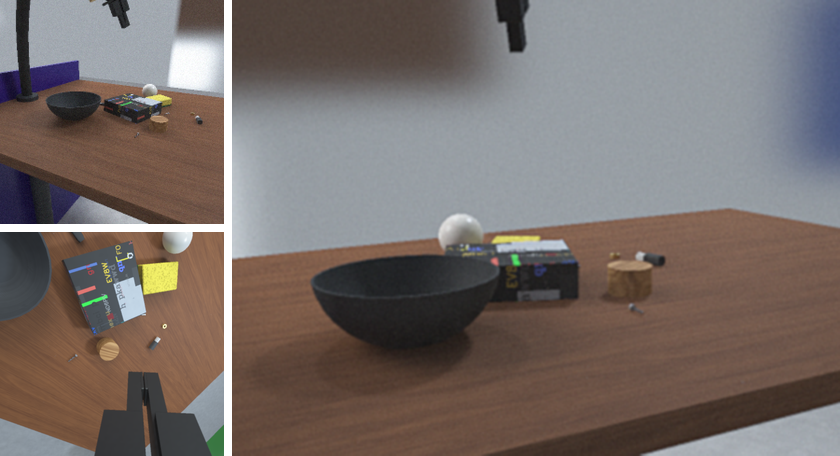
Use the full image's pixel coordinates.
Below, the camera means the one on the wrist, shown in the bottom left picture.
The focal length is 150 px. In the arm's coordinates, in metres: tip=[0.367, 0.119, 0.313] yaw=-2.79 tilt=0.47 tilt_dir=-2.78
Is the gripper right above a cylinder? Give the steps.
Cylinder: at (107, 348)
Where the gripper would land: (83, 309)
Gap right in the picture ≈ 0.052 m
Gap up in the picture ≈ -0.108 m
Picture right, in the arm's axes = (cos(yaw), sin(yaw)) = (cos(-2.79), sin(-2.79)) = (-0.939, -0.344)
Picture up, in the arm's axes = (-sin(yaw), cos(yaw)) = (0.344, -0.939)
Move = gap right × picture right + gap up × picture up = 0.052 × (-0.939, -0.344) + (-0.108) × (0.344, -0.939) = (-0.086, 0.084) m
Goal = tip + move = (0.367, 0.119) + (-0.086, 0.084) = (0.281, 0.203) m
Length of the move = √((-0.086)² + 0.084²) = 0.120 m
Lined up (within 0.02 m)? 0.120 ≥ 0.02, so no
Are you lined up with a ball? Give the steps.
Ball: at (177, 236)
Where the gripper would land: (83, 309)
Gap right in the picture ≈ 0.209 m
Gap up in the picture ≈ 0.145 m
Picture right, in the arm's axes = (cos(yaw), sin(yaw)) = (cos(-2.79), sin(-2.79)) = (-0.939, -0.344)
Picture up, in the arm's axes = (-sin(yaw), cos(yaw)) = (0.344, -0.939)
Move = gap right × picture right + gap up × picture up = 0.209 × (-0.939, -0.344) + 0.145 × (0.344, -0.939) = (-0.146, -0.208) m
Goal = tip + move = (0.367, 0.119) + (-0.146, -0.208) = (0.221, -0.089) m
Length of the move = √((-0.146)² + (-0.208)²) = 0.254 m
Lined up (within 0.02 m)? 0.254 ≥ 0.02, so no
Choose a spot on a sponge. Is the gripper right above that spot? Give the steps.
Sponge: at (158, 276)
Where the gripper would land: (83, 309)
Gap right in the picture ≈ 0.189 m
Gap up in the picture ≈ 0.063 m
Picture right, in the arm's axes = (cos(yaw), sin(yaw)) = (cos(-2.79), sin(-2.79)) = (-0.939, -0.344)
Picture up, in the arm's axes = (-sin(yaw), cos(yaw)) = (0.344, -0.939)
Move = gap right × picture right + gap up × picture up = 0.189 × (-0.939, -0.344) + 0.063 × (0.344, -0.939) = (-0.156, -0.124) m
Goal = tip + move = (0.367, 0.119) + (-0.156, -0.124) = (0.211, -0.005) m
Length of the move = √((-0.156)² + (-0.124)²) = 0.199 m
Lined up (within 0.02 m)? 0.199 ≥ 0.02, so no
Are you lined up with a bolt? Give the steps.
Bolt: at (75, 355)
Where the gripper would land: (83, 309)
Gap right in the picture ≈ -0.024 m
Gap up in the picture ≈ -0.126 m
Picture right, in the arm's axes = (cos(yaw), sin(yaw)) = (cos(-2.79), sin(-2.79)) = (-0.939, -0.344)
Picture up, in the arm's axes = (-sin(yaw), cos(yaw)) = (0.344, -0.939)
Move = gap right × picture right + gap up × picture up = -0.024 × (-0.939, -0.344) + (-0.126) × (0.344, -0.939) = (-0.021, 0.127) m
Goal = tip + move = (0.367, 0.119) + (-0.021, 0.127) = (0.346, 0.246) m
Length of the move = √((-0.021)² + 0.127²) = 0.129 m
Lined up (within 0.02 m)? 0.129 ≥ 0.02, so no
